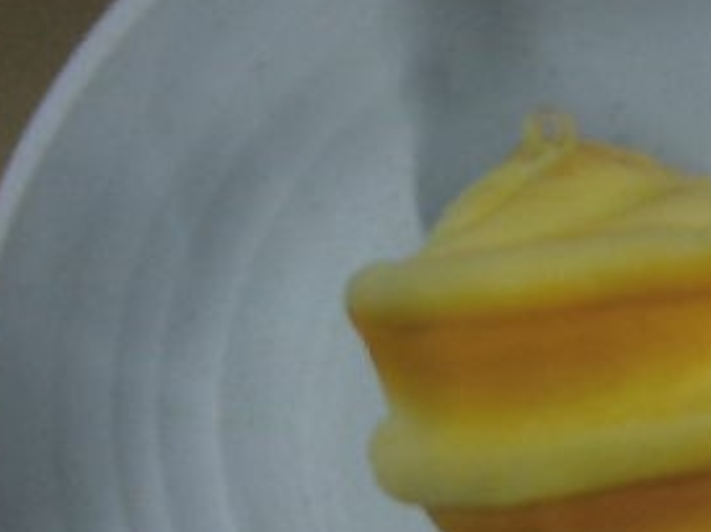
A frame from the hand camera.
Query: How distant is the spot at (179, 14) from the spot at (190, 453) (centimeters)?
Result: around 7.3 cm
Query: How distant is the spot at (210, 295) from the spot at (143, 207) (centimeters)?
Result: around 2.0 cm
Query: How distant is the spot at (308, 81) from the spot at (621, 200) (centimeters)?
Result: around 4.8 cm
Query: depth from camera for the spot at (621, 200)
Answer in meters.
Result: around 0.132 m
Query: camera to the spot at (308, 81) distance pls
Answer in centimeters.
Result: around 16.0 cm
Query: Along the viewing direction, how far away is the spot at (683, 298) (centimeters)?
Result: around 12.1 cm
